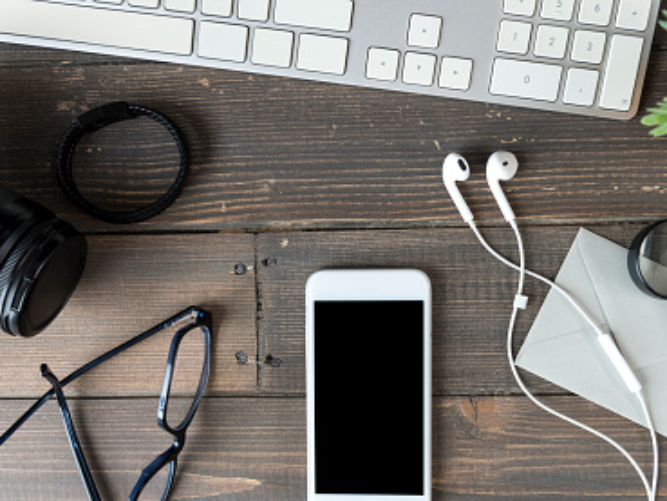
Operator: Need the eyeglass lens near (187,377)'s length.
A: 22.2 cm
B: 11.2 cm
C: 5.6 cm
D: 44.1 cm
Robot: C
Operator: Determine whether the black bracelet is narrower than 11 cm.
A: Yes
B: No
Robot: A
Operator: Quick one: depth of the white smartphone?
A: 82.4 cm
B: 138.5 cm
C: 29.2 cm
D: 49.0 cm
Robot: D
